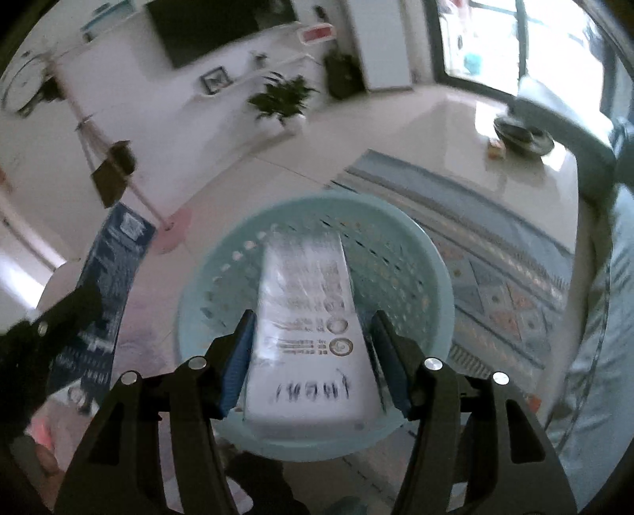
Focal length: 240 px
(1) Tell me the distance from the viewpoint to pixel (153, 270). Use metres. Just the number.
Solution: 1.279
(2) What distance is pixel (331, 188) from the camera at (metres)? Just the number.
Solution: 0.658
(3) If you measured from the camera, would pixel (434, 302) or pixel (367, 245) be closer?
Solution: pixel (434, 302)
